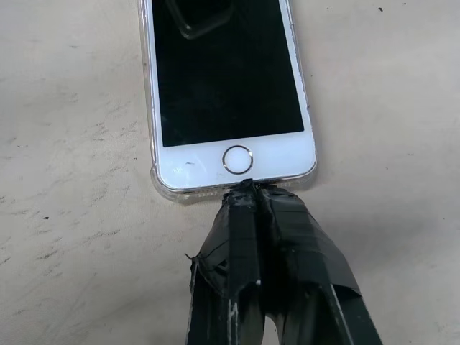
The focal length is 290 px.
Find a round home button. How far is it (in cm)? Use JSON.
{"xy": [238, 159], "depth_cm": 10.6}
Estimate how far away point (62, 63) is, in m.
0.117
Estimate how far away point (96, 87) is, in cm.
11.5
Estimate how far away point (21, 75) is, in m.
0.115
